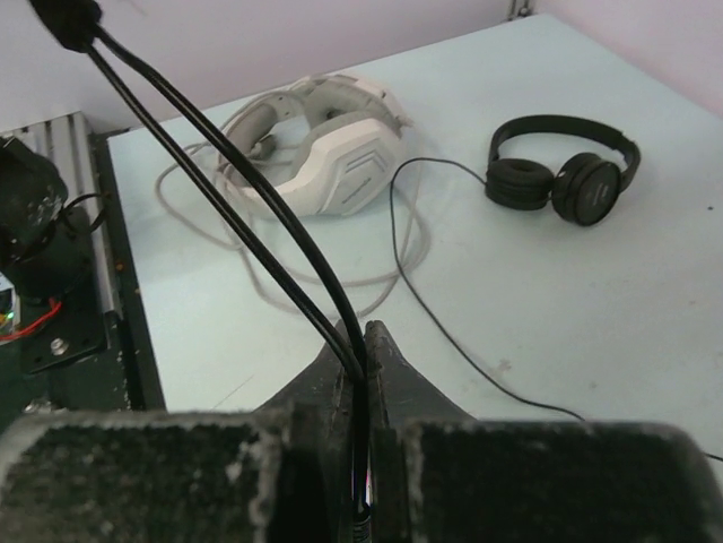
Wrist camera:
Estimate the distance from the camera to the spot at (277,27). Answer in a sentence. Along the camera's viewing axis, the spot at (277,27) is 70.5 cm out.
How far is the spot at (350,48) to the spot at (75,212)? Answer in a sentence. As the crow flies, the spot at (350,48) to the spot at (75,212) is 48.2 cm.
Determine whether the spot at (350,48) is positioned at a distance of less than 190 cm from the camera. Yes.
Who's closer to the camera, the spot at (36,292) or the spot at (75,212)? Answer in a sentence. Looking at the spot at (36,292) and the spot at (75,212), the camera sits closer to the spot at (36,292).
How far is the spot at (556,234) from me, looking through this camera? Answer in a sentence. The distance between the lens and the spot at (556,234) is 49.2 cm.
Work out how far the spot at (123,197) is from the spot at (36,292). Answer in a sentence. The estimated distance from the spot at (36,292) to the spot at (123,197) is 16.1 cm.
